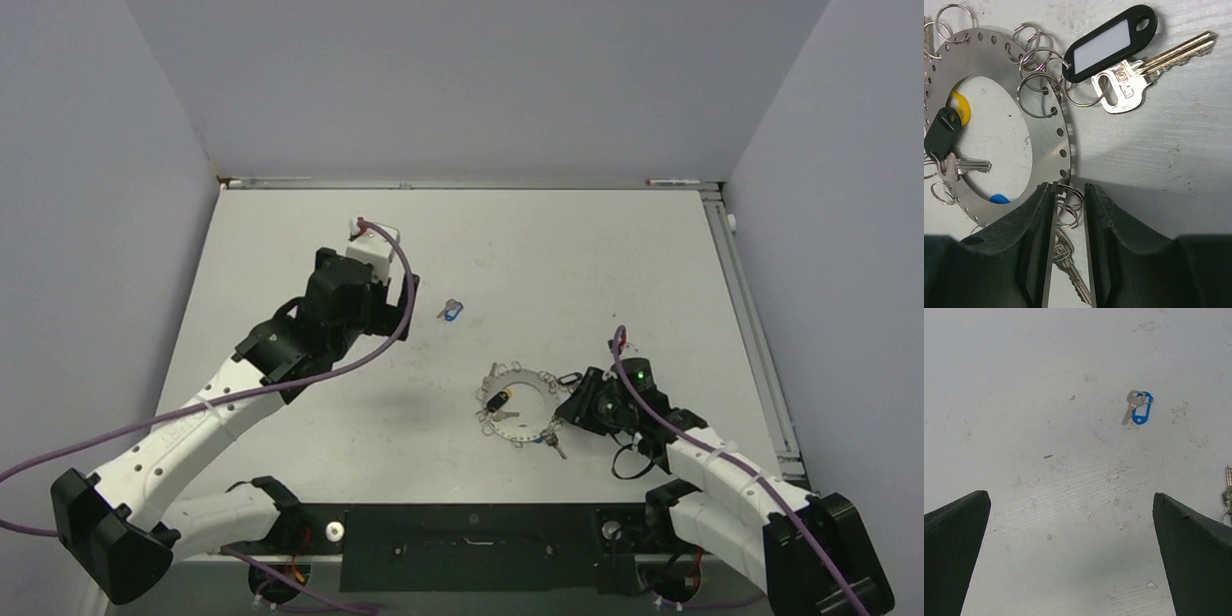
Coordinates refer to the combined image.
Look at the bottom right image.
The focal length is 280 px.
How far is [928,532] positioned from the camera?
0.296 feet

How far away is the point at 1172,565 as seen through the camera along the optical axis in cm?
11.8

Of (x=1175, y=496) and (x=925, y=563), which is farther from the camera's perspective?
(x=1175, y=496)

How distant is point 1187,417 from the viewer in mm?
382

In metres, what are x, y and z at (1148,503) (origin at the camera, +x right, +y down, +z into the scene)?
(0.094, 0.055, 0.364)

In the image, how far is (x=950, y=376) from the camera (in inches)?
17.10

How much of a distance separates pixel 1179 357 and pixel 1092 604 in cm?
35.9

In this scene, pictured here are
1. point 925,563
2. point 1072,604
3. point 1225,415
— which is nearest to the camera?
point 925,563

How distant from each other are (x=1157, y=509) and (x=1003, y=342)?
39.6 cm

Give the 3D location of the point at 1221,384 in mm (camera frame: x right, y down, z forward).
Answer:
(202, -108, 387)

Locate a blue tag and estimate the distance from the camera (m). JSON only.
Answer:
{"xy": [1139, 407], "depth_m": 0.392}

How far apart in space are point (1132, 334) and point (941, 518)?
1.321 feet

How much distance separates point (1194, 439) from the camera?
375 millimetres

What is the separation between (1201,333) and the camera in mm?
406

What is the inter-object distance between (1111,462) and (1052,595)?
19.0 cm

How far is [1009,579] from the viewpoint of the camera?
0.363 m

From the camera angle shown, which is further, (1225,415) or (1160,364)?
(1160,364)

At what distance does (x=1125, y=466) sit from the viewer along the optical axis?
14.85 inches
